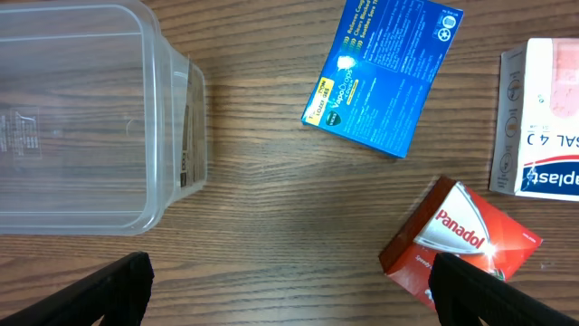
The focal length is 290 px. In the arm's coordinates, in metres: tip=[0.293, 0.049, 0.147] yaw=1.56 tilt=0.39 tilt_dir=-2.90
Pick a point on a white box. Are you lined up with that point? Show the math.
White box: at (536, 163)
Going straight down, the gripper lands at: (306, 192)
Offset right in the picture ≈ 0.156 m
Offset up in the picture ≈ 0.029 m
Picture right, in the arm's axes = (cos(yaw), sin(yaw)) = (cos(1.56), sin(1.56)) = (0.011, 1.000)
Picture up, in the arm's axes = (-sin(yaw), cos(yaw)) = (-1.000, 0.011)
Move = offset right × picture right + offset up × picture up = 0.156 × (0.011, 1.000) + 0.029 × (-1.000, 0.011) = (-0.027, 0.156) m
Target = tip + move = (0.293, 0.049) + (-0.027, 0.156) = (0.266, 0.205) m
Distance to move = √((-0.027)² + 0.156²) = 0.158 m
Lined up (within 0.02 m)? 0.158 ≥ 0.02, so no
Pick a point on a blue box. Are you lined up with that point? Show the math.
Blue box: at (394, 34)
Going straight down, the gripper lands at: (306, 192)
Offset right in the picture ≈ 0.064 m
Offset up in the picture ≈ 0.120 m
Picture right, in the arm's axes = (cos(yaw), sin(yaw)) = (cos(1.56), sin(1.56)) = (0.011, 1.000)
Picture up, in the arm's axes = (-sin(yaw), cos(yaw)) = (-1.000, 0.011)
Move = offset right × picture right + offset up × picture up = 0.064 × (0.011, 1.000) + 0.120 × (-1.000, 0.011) = (-0.119, 0.065) m
Target = tip + move = (0.293, 0.049) + (-0.119, 0.065) = (0.174, 0.114) m
Distance to move = √((-0.119)² + 0.065²) = 0.136 m
Lined up (within 0.02 m)? 0.136 ≥ 0.02, so no
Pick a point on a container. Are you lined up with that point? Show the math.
Container: at (103, 148)
Going straight down, the gripper lands at: (306, 192)
Offset right in the picture ≈ -0.190 m
Offset up in the picture ≈ 0.037 m
Picture right, in the arm's axes = (cos(yaw), sin(yaw)) = (cos(1.56), sin(1.56)) = (0.011, 1.000)
Picture up, in the arm's axes = (-sin(yaw), cos(yaw)) = (-1.000, 0.011)
Move = offset right × picture right + offset up × picture up = -0.190 × (0.011, 1.000) + 0.037 × (-1.000, 0.011) = (-0.039, -0.190) m
Target = tip + move = (0.293, 0.049) + (-0.039, -0.190) = (0.254, -0.141) m
Distance to move = √((-0.039)² + (-0.190)²) = 0.194 m
Lined up (within 0.02 m)? 0.194 ≥ 0.02, so no
